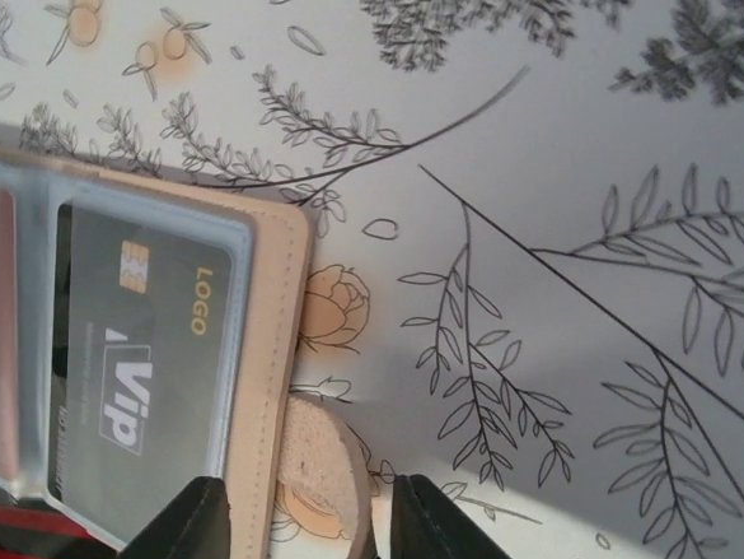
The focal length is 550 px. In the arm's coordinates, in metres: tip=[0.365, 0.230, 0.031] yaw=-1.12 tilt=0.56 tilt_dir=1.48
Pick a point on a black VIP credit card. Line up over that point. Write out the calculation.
Black VIP credit card: at (144, 363)
Going straight down, the gripper lands at: (362, 463)
Error right in the image: about -0.054 m
Error up in the image: about 0.016 m
Image right, in the arm's axes = (cos(yaw), sin(yaw)) = (cos(-1.12), sin(-1.12)) = (0.436, -0.900)
Image up, in the arm's axes = (-sin(yaw), cos(yaw)) = (0.900, 0.436)
Move = error right * image right + error up * image up = -0.054 * (0.436, -0.900) + 0.016 * (0.900, 0.436) = (-0.009, 0.056) m
New position = tip + move = (0.365, 0.230) + (-0.009, 0.056) = (0.356, 0.286) m
Distance to move = sqrt((-0.009)^2 + 0.056^2) = 0.057 m
Lined up before moving (within 0.02 m)? 0.057 >= 0.02, so no
